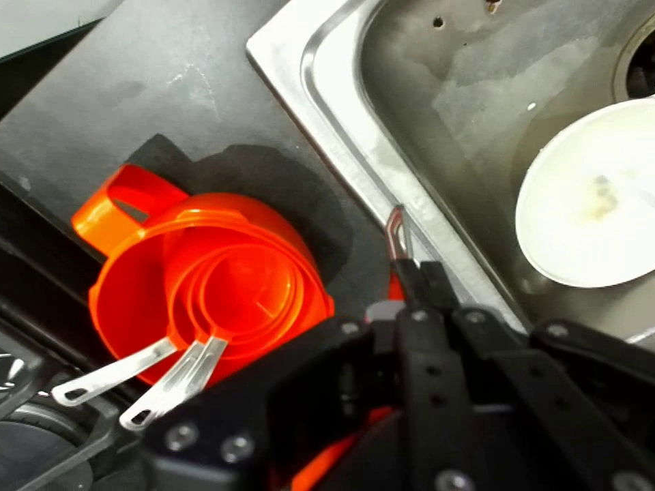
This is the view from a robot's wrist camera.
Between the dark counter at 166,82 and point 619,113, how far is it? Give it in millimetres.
346

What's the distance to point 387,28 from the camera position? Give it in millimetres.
419

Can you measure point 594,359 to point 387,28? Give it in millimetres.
372

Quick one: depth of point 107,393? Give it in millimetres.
335

